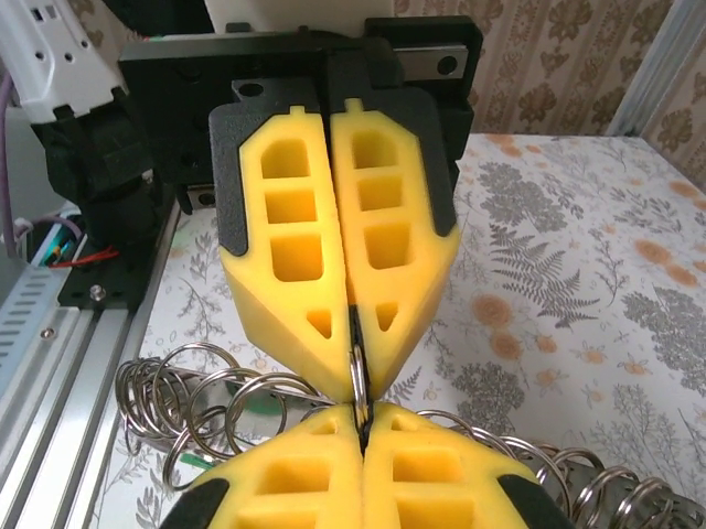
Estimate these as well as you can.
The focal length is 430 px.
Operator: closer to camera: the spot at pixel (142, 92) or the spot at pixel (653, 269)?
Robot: spot at pixel (142, 92)
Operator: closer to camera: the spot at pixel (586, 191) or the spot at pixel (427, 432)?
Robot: spot at pixel (427, 432)
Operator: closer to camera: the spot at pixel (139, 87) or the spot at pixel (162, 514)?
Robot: spot at pixel (139, 87)
